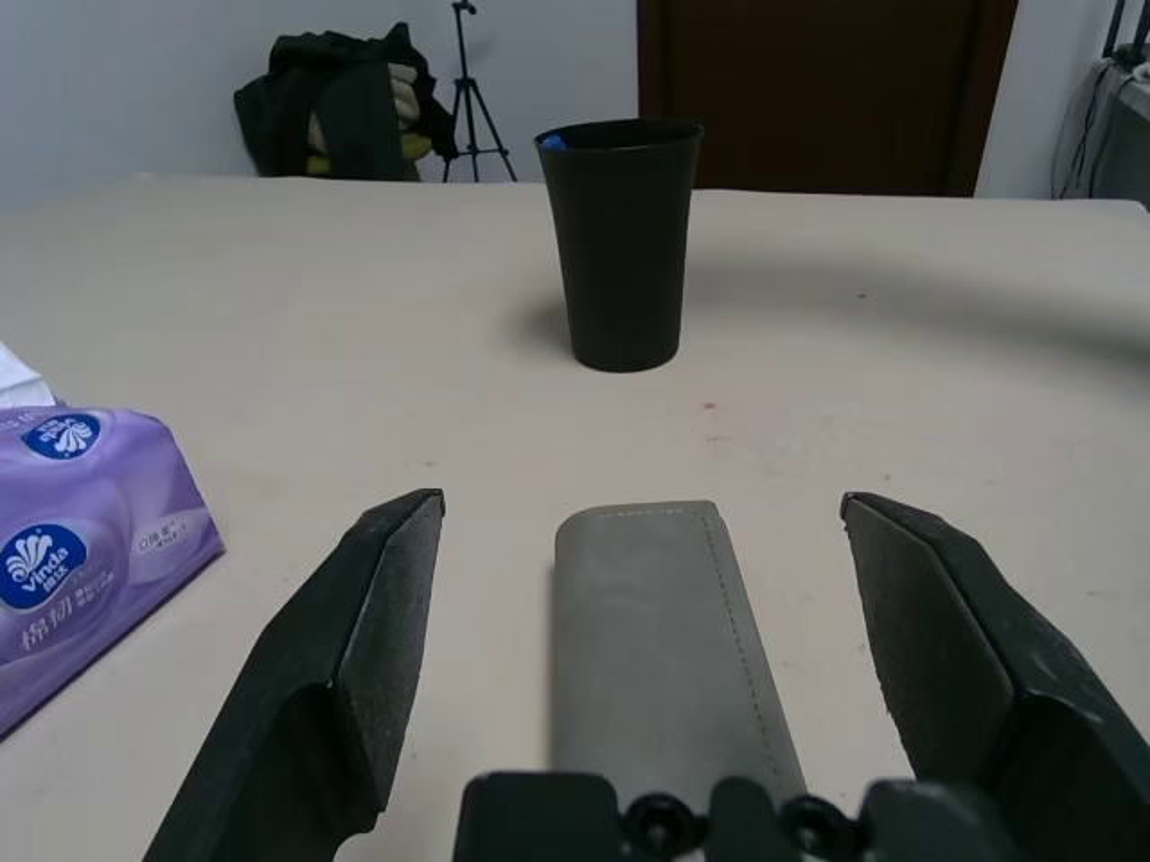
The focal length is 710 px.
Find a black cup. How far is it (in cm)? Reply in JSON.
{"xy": [620, 243], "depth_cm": 33.7}
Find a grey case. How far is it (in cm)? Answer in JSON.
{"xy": [656, 649], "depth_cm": 18.8}
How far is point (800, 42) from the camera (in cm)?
189.7
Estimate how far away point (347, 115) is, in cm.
158.2
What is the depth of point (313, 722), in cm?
7.5
